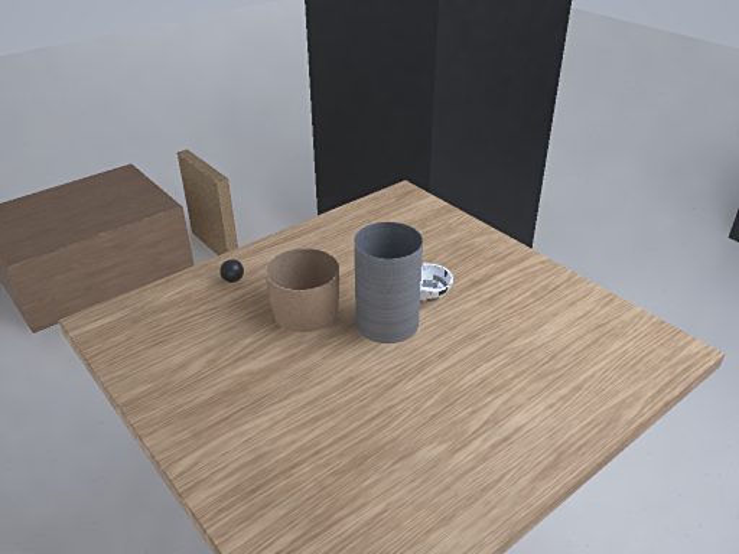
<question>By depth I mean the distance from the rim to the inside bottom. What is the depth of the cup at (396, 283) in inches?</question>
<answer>6</answer>
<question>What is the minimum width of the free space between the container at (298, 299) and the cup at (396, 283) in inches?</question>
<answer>1</answer>
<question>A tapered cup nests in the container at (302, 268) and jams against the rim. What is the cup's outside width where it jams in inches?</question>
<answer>4</answer>
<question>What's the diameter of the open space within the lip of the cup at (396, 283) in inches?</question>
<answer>4</answer>
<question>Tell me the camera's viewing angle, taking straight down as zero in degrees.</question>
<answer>54</answer>
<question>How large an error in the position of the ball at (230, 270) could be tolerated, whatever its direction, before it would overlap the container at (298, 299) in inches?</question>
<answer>3</answer>
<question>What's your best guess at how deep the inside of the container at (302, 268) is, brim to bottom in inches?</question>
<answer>3</answer>
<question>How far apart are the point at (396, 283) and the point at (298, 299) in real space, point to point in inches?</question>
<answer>6</answer>
